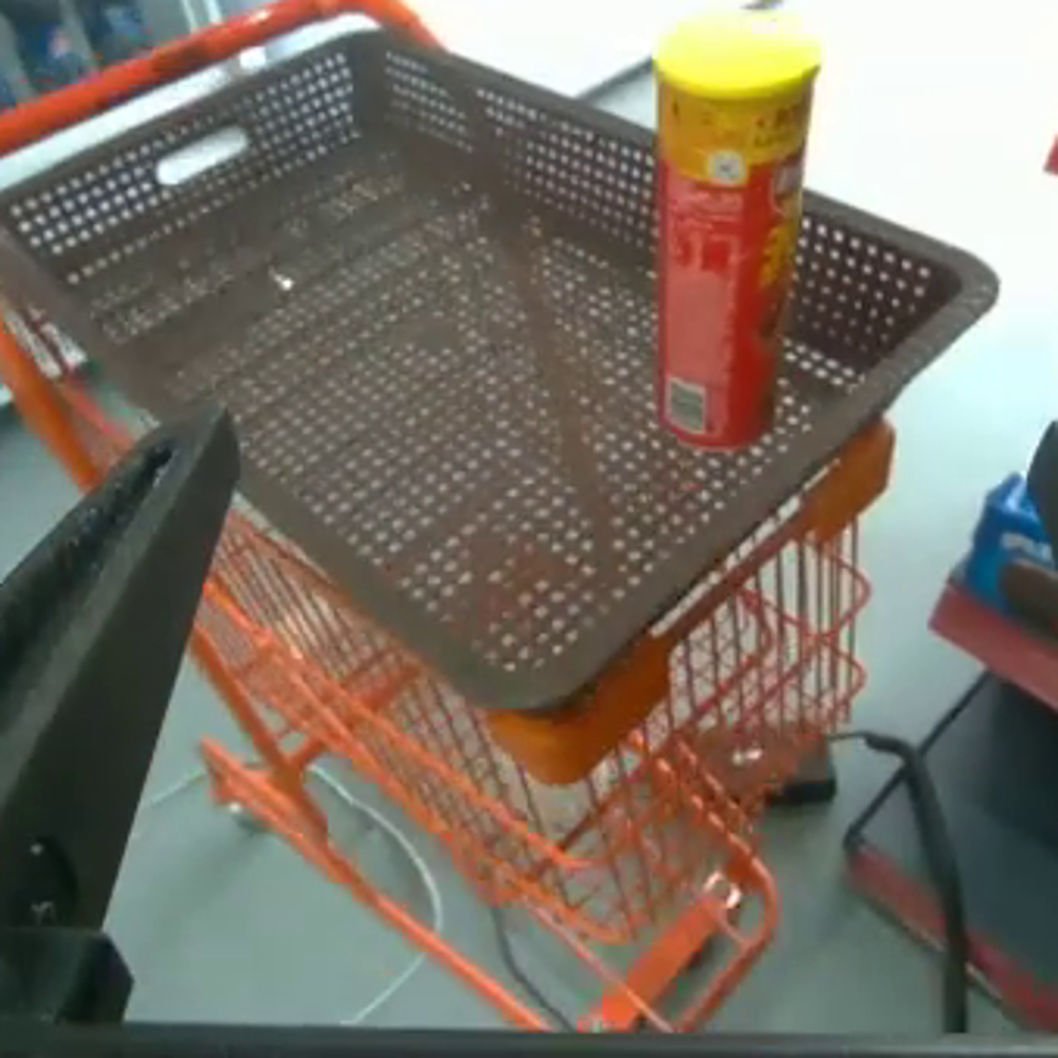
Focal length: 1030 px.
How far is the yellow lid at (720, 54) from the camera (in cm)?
41.7
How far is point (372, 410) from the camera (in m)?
0.612
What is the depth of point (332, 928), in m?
1.073
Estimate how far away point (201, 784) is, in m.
1.189
